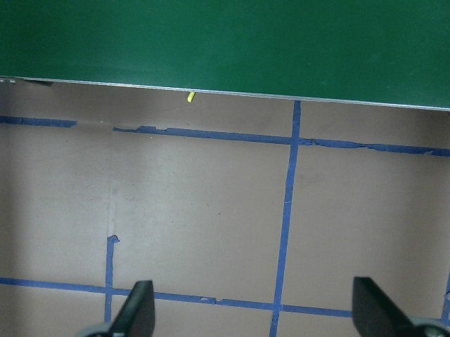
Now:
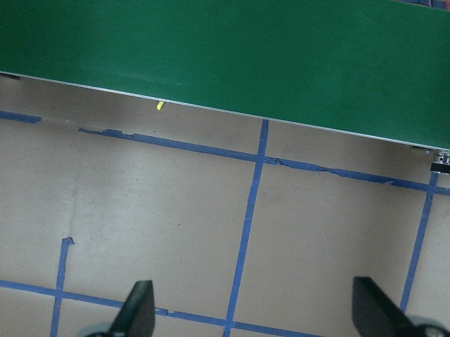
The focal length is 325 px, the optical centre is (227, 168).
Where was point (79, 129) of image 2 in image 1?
[114, 129]
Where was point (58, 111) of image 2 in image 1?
[91, 113]
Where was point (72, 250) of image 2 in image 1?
[117, 247]
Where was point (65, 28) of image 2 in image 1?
[94, 29]
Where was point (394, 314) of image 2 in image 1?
on the gripper
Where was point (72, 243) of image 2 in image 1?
[117, 240]
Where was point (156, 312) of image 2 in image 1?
[203, 302]
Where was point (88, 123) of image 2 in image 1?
[122, 122]
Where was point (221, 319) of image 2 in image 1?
[269, 303]
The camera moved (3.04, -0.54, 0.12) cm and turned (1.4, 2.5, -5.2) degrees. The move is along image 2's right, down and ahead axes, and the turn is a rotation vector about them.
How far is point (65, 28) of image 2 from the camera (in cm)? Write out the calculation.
Match in image 1: (94, 29)
Lens distortion: small
Corrected for the turn = (94, 29) rotated by (-1.4, -2.5, 5.2) degrees = (92, 24)
Disparity in x = 92 - 65 = 27 px
Pixels from centre = 92 - 227 = -135 px
Depth = (focal length * move right - pixels from centre * move ahead) / disparity = (325 * 3.04 - (-135) * 0.12) / 27 = (988 - (-16.2)) / 27 = 1004.2 / 27 = 37.2 cm
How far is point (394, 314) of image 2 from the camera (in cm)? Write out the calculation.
Match in image 1: it moves with the camera, so can't triangulate
Estimated depth ~ 11.3 cm
